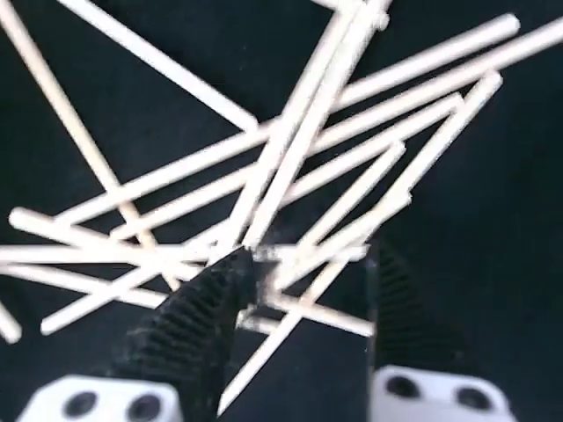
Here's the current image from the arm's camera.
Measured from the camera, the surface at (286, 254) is 17.1 cm away.
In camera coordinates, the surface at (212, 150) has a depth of 15.7 cm.
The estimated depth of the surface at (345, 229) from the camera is 16.9 cm.
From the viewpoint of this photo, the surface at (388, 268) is 11.8 cm away.
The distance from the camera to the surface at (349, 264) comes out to 17.4 cm.
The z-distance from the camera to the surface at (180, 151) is 15.8 cm.
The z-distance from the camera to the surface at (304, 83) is 14.8 cm.
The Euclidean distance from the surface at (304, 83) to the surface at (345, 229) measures 6.2 cm.
